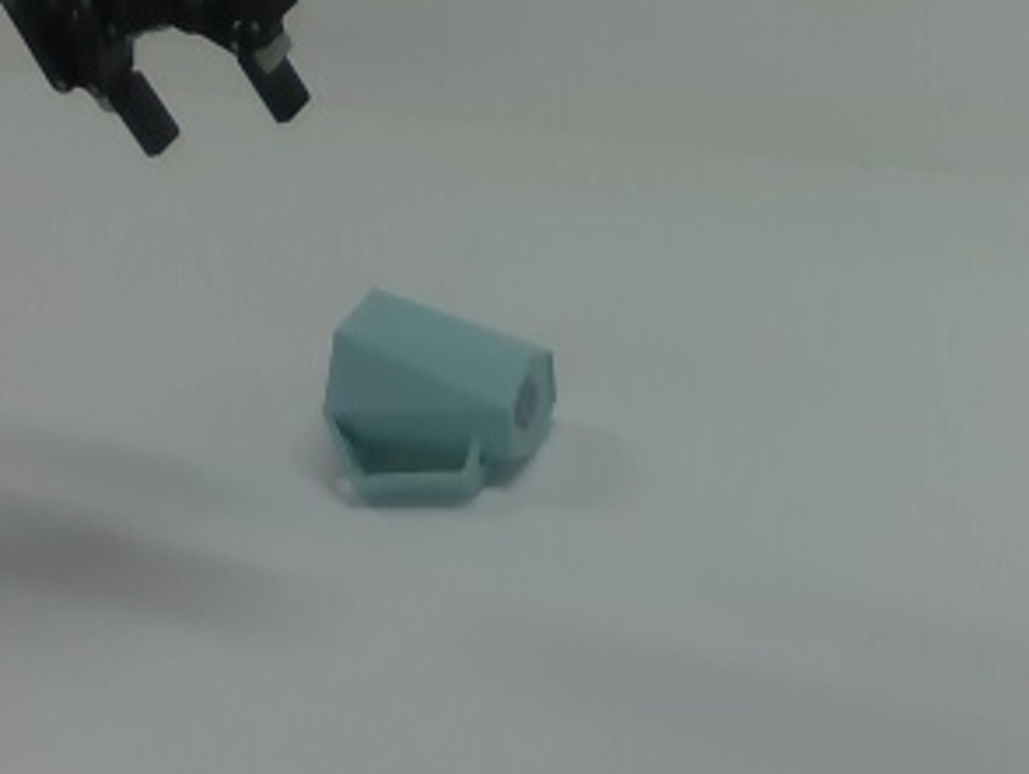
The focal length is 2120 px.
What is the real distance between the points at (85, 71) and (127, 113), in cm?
2.8
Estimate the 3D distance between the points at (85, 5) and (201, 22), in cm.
5.8
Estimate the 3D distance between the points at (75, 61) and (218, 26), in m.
0.108
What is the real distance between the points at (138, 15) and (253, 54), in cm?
5.9
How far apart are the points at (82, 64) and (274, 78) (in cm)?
10.8
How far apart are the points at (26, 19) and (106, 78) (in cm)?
4.6
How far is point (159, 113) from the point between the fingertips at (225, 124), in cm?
4.5
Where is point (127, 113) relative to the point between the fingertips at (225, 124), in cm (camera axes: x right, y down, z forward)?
-4.8, -0.6, 1.2
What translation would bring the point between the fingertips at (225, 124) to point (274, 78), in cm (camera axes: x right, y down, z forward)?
2.8, -1.7, -4.6
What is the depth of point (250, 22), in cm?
92.0
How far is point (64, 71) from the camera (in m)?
1.005
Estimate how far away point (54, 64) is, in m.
1.005
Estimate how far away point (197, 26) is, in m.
0.939
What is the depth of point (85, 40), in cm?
97.5
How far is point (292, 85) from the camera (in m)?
0.951
